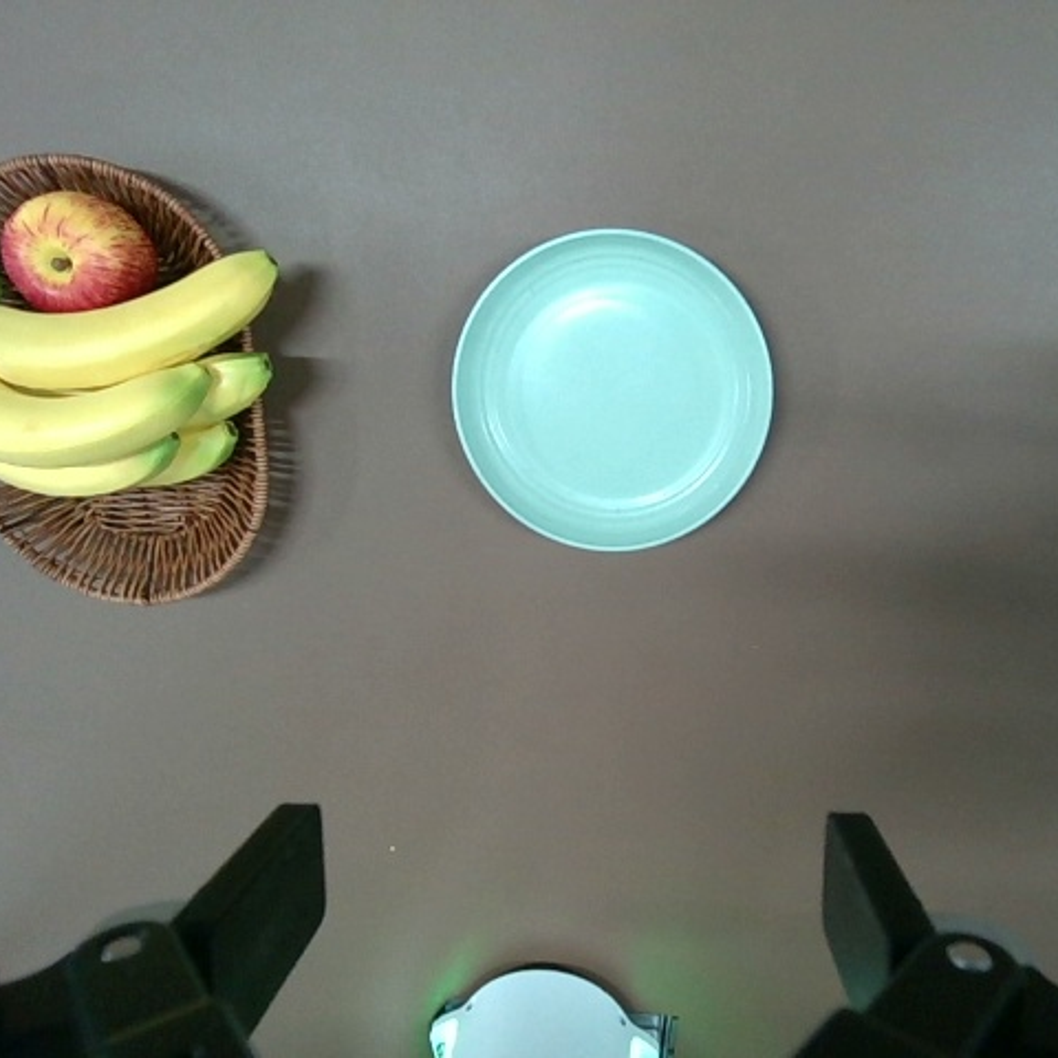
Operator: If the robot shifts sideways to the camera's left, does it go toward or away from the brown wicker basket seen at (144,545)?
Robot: toward
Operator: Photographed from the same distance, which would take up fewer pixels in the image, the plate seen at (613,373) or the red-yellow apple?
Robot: the red-yellow apple
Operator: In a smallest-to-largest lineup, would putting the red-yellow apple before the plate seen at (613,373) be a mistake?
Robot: no
